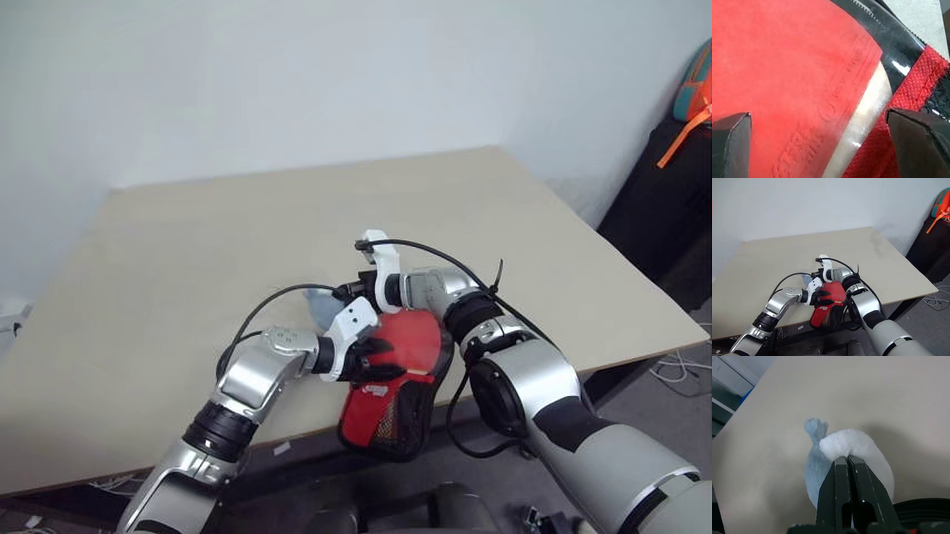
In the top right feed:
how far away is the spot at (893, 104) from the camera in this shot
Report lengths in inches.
Around 5 inches.
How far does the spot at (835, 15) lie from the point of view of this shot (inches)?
The spot at (835, 15) sits about 6 inches away.
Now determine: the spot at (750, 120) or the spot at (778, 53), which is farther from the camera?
I think the spot at (778, 53).
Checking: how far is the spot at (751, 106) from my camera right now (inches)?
5 inches.
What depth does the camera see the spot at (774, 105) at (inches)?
It's roughly 5 inches from the lens.
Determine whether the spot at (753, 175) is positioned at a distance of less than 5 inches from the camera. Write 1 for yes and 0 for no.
1
